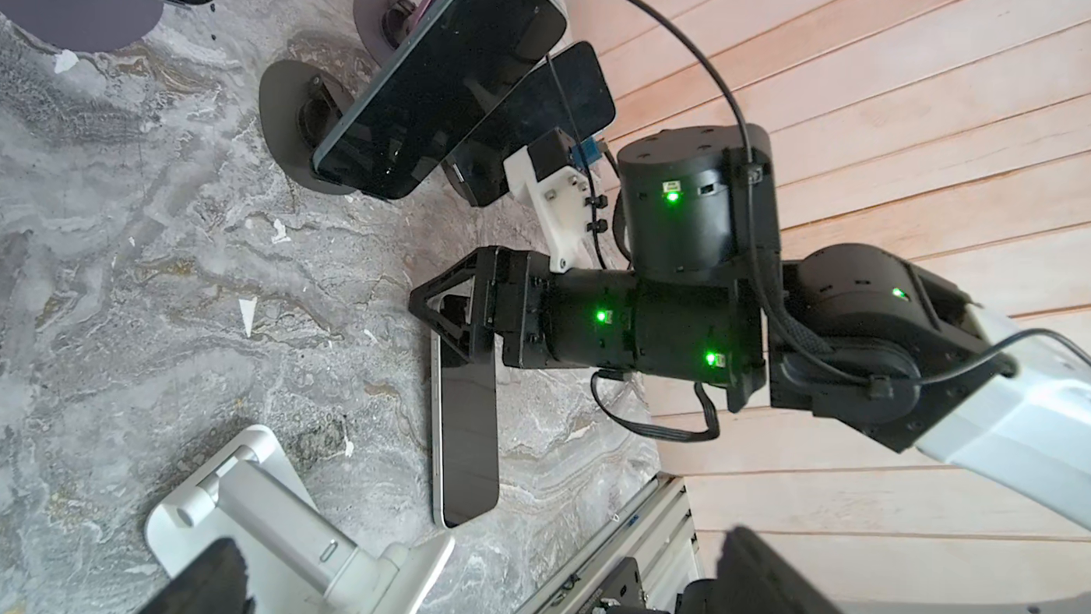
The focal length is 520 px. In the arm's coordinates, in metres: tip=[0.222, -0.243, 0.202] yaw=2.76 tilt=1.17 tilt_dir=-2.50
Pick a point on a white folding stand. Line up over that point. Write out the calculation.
White folding stand: at (337, 599)
Going straight down, the gripper lands at: (83, 548)
Error right in the image ≈ 0.069 m
Error up in the image ≈ -0.017 m
Image right, in the arm's axes = (cos(yaw), sin(yaw)) = (cos(2.76), sin(2.76)) = (-0.928, 0.372)
Image up, in the arm's axes = (-sin(yaw), cos(yaw)) = (-0.372, -0.928)
Move = error right × image right + error up × image up = 0.069 × (-0.928, 0.372) + (-0.017) × (-0.372, -0.928) = (-0.058, 0.041) m
New position = tip + move = (0.222, -0.243) + (-0.058, 0.041) = (0.164, -0.202) m
Distance to move = √((-0.058)² + 0.041²) = 0.071 m
Lined up already (within 0.02 m)? 0.071 ≥ 0.02, so no
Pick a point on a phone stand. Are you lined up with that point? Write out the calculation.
Phone stand: at (83, 15)
Going straight down, the gripper lands at: (83, 548)
Error right in the image ≈ -0.059 m
Error up in the image ≈ 0.208 m
Image right, in the arm's axes = (cos(yaw), sin(yaw)) = (cos(2.76), sin(2.76)) = (-0.928, 0.372)
Image up, in the arm's axes = (-sin(yaw), cos(yaw)) = (-0.372, -0.928)
Move = error right × image right + error up × image up = -0.059 × (-0.928, 0.372) + 0.208 × (-0.372, -0.928) = (-0.023, -0.215) m
New position = tip + move = (0.222, -0.243) + (-0.023, -0.215) = (0.199, -0.458) m
Distance to move = √((-0.023)² + (-0.215)²) = 0.216 m
Lined up (within 0.02 m)? 0.216 ≥ 0.02, so no
